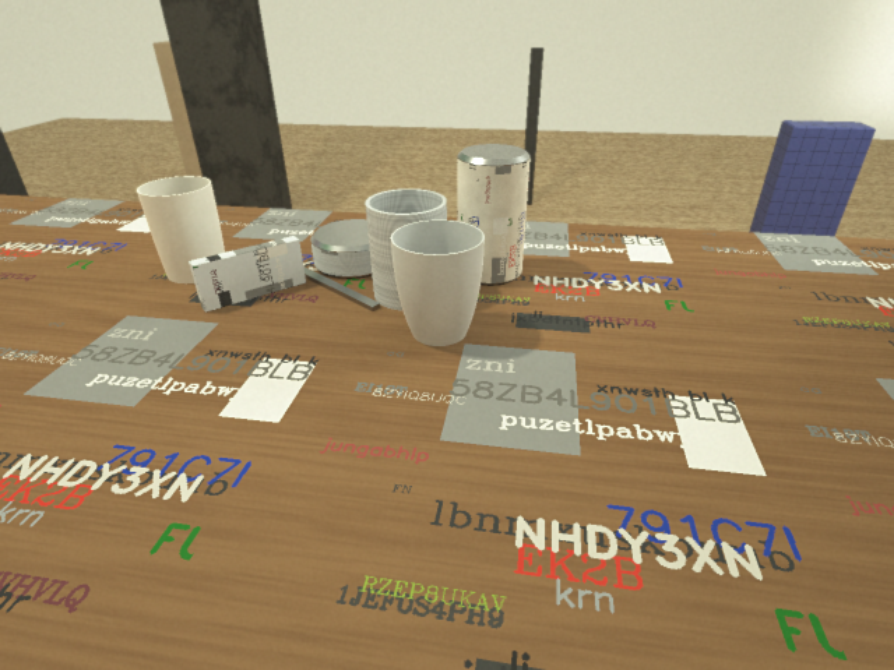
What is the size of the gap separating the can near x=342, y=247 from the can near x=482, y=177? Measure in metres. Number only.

0.069

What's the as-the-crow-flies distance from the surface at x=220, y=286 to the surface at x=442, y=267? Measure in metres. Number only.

0.225

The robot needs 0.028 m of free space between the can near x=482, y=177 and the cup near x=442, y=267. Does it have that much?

Yes

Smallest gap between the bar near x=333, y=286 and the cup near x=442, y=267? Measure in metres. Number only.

0.042

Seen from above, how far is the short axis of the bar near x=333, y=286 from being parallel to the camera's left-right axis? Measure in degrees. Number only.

47

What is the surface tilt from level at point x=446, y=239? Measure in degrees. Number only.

88

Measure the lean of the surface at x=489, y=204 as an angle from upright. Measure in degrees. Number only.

0

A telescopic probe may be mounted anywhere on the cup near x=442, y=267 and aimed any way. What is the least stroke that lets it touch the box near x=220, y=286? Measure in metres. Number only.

0.129

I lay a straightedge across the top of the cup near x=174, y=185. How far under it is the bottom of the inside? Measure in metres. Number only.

0.086

